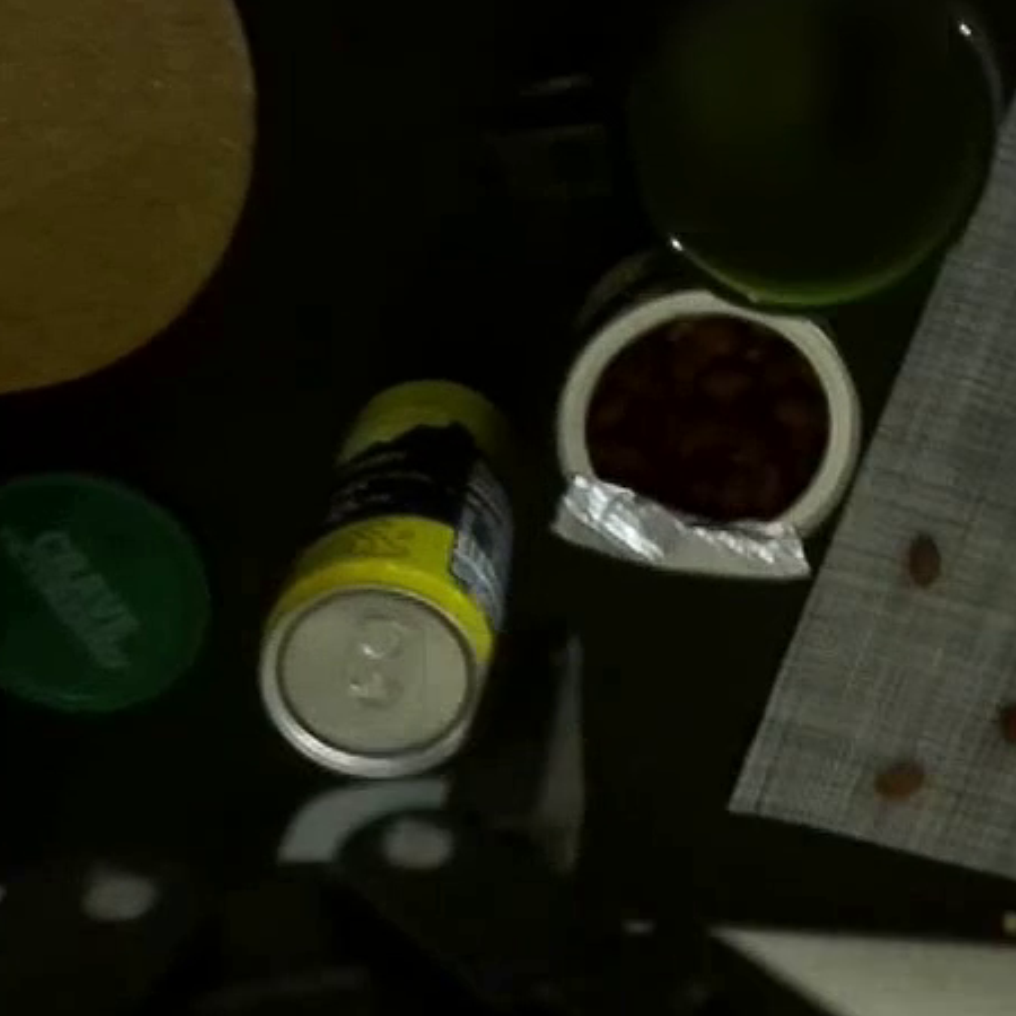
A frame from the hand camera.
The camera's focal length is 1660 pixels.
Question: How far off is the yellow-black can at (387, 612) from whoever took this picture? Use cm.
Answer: 39 cm

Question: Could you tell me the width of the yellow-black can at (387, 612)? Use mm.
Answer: 50 mm

